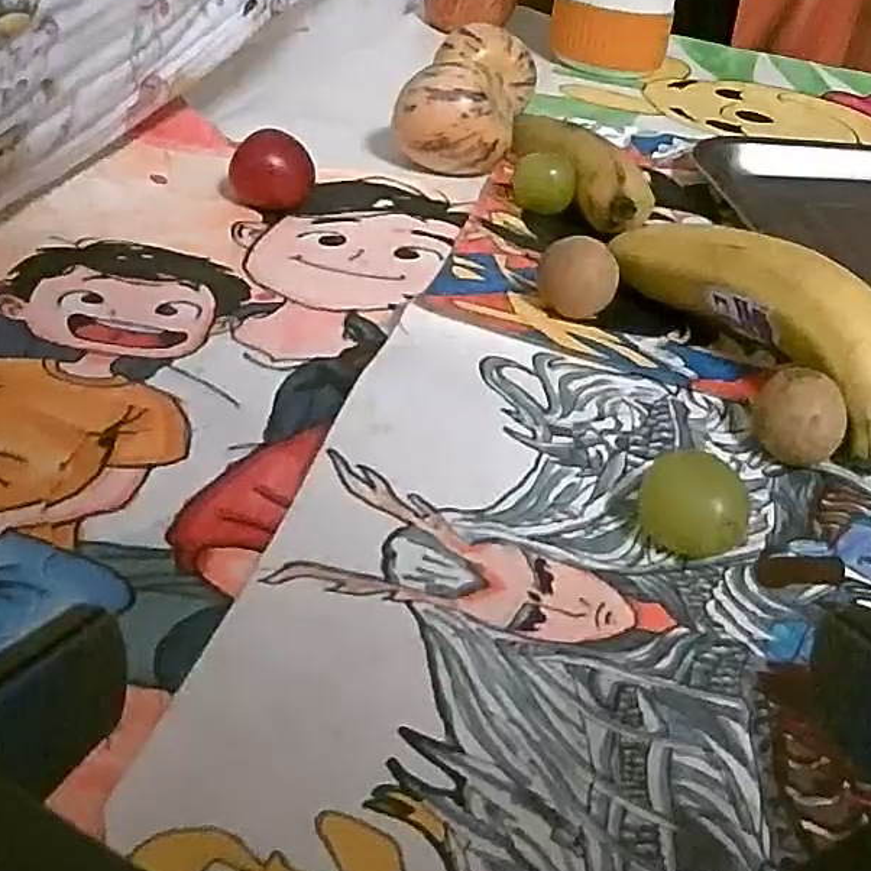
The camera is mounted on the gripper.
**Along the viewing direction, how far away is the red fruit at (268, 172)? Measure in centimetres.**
39.3 centimetres

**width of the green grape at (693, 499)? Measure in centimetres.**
2.6 centimetres

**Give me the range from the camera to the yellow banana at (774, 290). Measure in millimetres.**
315 millimetres

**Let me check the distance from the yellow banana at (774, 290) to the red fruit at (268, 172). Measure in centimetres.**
19.1 centimetres

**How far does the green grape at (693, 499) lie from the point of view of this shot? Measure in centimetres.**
24.0 centimetres

